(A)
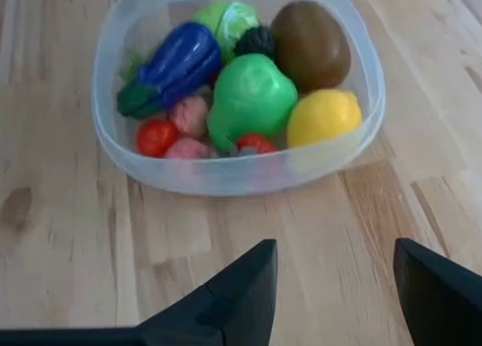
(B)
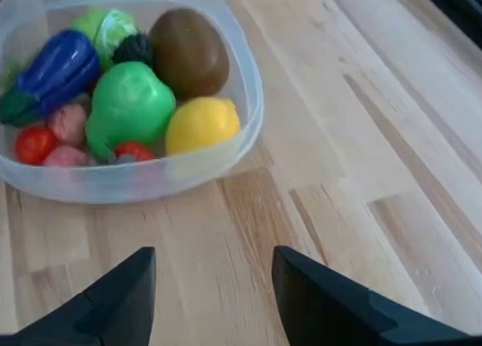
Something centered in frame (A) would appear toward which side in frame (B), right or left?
Left

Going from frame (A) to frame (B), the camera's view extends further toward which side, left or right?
Right

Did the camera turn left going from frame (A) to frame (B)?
No

